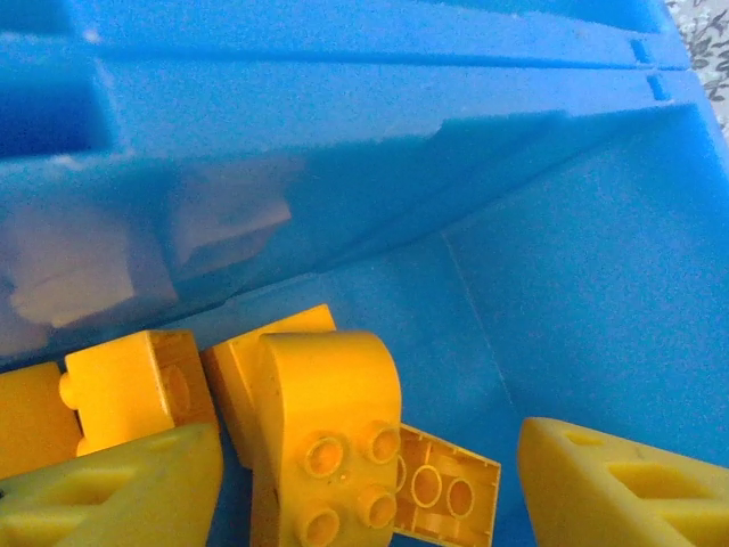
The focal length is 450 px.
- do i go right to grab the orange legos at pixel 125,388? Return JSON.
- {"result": false}
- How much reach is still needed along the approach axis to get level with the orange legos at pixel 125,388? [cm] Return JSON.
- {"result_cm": 0.8}
